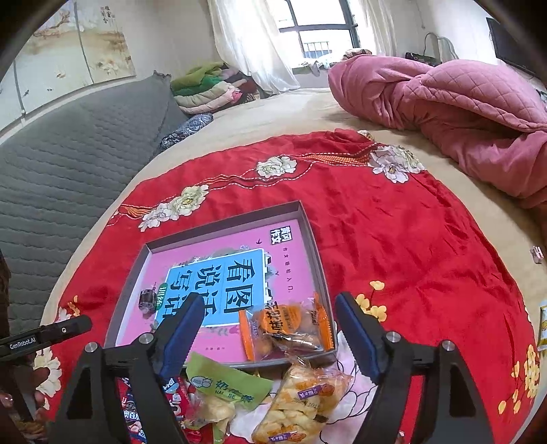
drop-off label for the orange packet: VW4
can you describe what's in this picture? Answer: a gripper hovers over a bed with a red floral cloth, where a tray and several colourful packets are laid out, with folded clothes and a window behind.
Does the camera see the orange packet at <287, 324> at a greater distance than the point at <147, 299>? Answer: No.
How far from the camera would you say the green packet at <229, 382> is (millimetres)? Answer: 147 mm.
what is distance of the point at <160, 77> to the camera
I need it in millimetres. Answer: 1199 mm.
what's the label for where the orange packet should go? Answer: VW4
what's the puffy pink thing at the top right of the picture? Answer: a bunched-up quilt or blanket
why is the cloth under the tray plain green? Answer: it's not plain green, it's red with a floral pattern.
